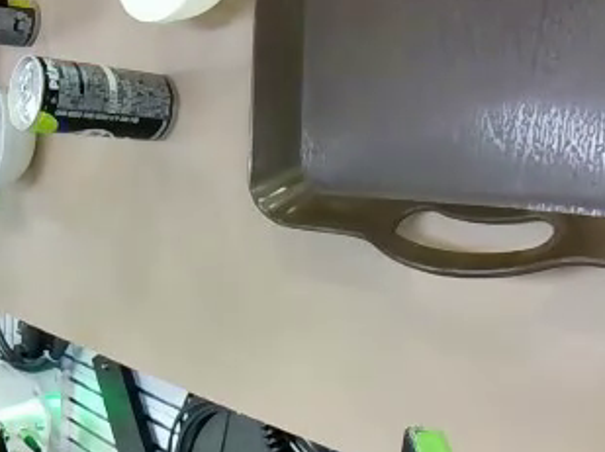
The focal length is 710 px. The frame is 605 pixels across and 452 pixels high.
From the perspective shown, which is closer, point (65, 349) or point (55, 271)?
point (55, 271)

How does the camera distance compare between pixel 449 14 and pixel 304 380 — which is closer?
pixel 449 14

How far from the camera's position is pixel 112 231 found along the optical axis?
0.57 metres

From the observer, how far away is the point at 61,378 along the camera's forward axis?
0.92 m

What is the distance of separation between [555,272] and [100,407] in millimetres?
688

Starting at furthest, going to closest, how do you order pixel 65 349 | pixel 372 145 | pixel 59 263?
pixel 65 349
pixel 59 263
pixel 372 145

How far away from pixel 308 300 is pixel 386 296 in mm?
59

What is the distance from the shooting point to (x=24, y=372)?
36.97 inches

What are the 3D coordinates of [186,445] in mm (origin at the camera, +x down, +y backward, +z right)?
(230, -715, -118)

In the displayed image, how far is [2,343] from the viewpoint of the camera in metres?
0.98

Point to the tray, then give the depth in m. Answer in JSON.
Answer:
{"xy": [500, 0], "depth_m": 0.333}

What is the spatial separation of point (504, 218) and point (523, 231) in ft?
0.04

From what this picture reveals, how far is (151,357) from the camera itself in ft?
1.77

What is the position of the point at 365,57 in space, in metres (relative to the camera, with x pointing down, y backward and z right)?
(-0.094, -0.392, 0.037)

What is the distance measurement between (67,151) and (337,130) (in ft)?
1.06

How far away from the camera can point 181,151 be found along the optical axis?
1.669ft

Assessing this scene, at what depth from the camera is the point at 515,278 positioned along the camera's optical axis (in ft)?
1.10

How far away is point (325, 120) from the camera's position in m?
0.41
